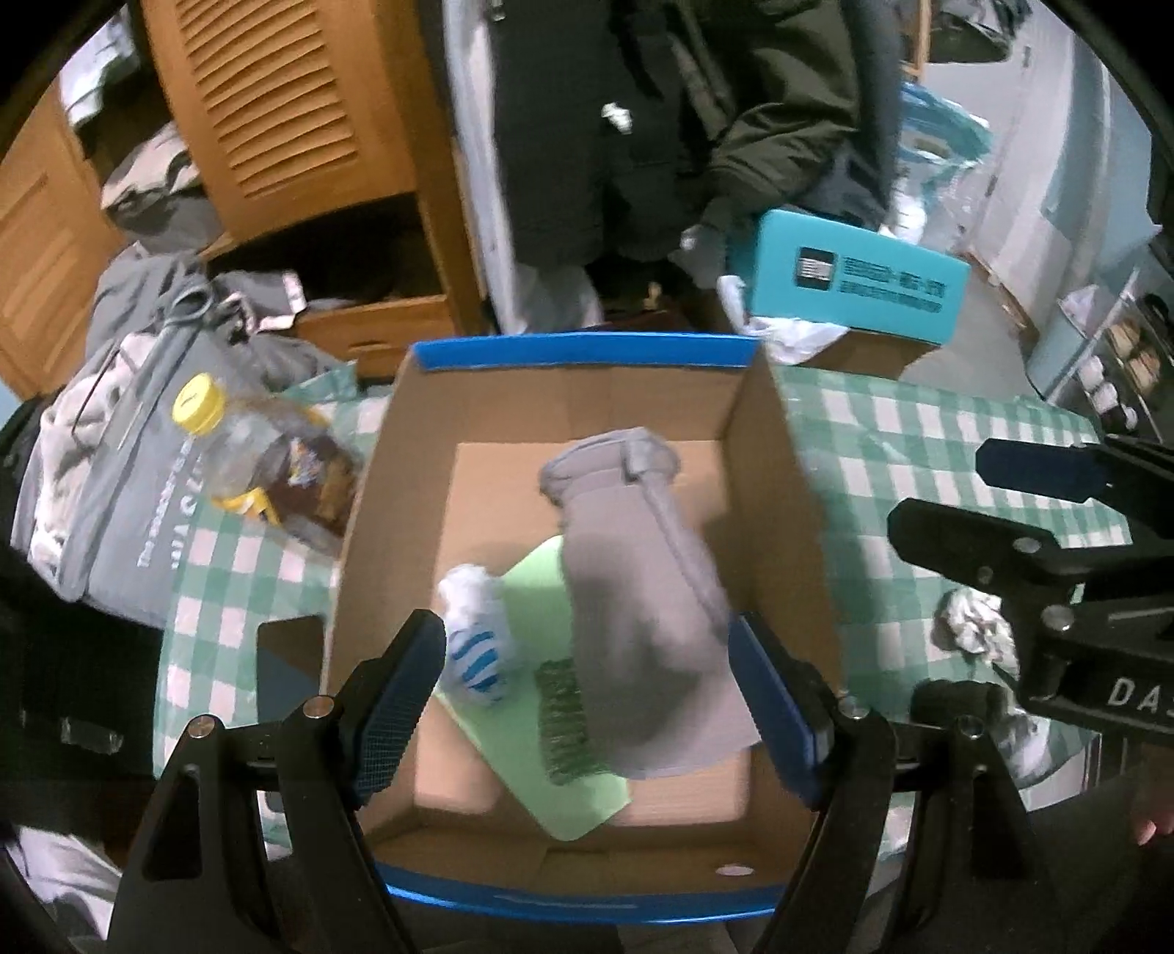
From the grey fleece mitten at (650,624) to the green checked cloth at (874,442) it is 26.9 centimeters.
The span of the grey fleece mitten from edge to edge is 8.7 centimeters.
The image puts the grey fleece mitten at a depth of 23.2 centimeters.
